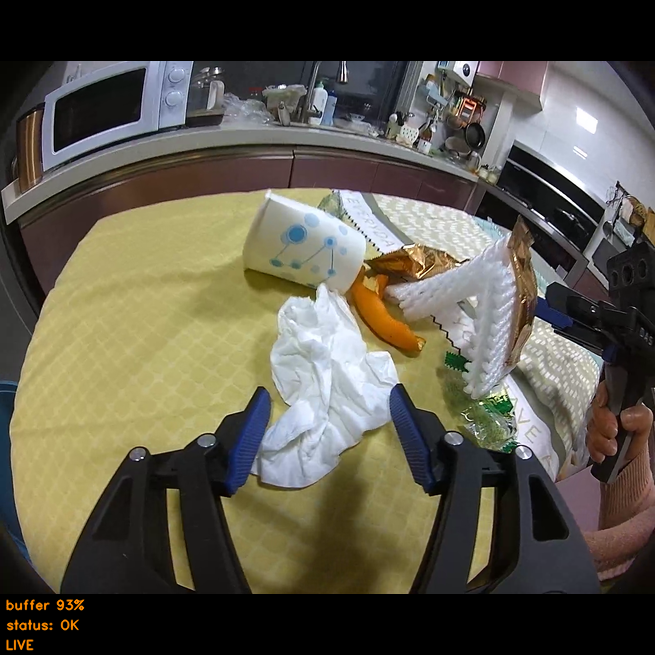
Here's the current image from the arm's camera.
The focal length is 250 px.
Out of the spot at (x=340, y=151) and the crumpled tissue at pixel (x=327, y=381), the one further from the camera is the spot at (x=340, y=151).
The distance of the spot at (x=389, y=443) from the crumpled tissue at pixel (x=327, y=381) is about forty-seven millimetres.
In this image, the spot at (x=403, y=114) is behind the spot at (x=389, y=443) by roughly one thousand one hundred twenty-four millimetres.
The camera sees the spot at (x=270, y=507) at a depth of eighty-seven millimetres.
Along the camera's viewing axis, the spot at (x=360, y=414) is one hundred twenty millimetres out.
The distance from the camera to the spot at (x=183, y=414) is one hundred six millimetres.
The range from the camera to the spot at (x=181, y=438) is ninety-seven millimetres.
